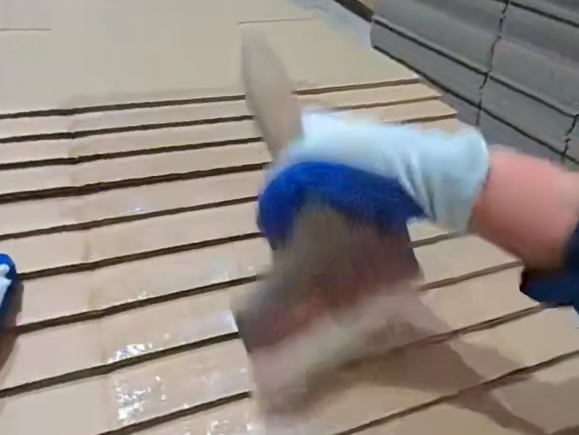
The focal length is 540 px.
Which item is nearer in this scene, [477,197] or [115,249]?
[477,197]

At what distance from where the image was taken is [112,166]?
46.1 centimetres

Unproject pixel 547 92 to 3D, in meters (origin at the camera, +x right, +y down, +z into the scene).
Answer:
(0.519, -0.251, 1.078)

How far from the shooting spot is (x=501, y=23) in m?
1.146

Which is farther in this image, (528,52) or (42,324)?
(528,52)

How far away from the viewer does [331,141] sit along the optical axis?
29.5 cm

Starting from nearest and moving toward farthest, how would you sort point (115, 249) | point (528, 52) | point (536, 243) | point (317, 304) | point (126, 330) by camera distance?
point (536, 243)
point (317, 304)
point (126, 330)
point (115, 249)
point (528, 52)

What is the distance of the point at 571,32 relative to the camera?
101.6 cm

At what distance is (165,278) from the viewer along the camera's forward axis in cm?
38.6

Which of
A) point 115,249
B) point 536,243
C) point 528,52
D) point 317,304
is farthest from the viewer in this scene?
point 528,52

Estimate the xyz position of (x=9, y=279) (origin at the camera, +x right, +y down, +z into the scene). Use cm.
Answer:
(-18.1, 4.0, 34.6)

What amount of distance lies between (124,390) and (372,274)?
6.59 inches

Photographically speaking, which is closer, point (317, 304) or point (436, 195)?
point (436, 195)

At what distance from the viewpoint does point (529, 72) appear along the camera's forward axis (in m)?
1.110

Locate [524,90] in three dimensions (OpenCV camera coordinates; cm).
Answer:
(49.3, -26.5, 112.1)

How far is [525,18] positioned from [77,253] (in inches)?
41.23

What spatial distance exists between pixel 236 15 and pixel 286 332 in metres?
1.196

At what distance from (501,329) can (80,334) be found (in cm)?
29.1

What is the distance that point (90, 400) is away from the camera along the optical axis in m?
0.315

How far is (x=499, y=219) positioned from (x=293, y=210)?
0.109m

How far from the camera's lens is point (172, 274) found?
38.9 cm

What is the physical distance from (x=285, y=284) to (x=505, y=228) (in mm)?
123

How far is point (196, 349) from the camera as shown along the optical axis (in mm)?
346
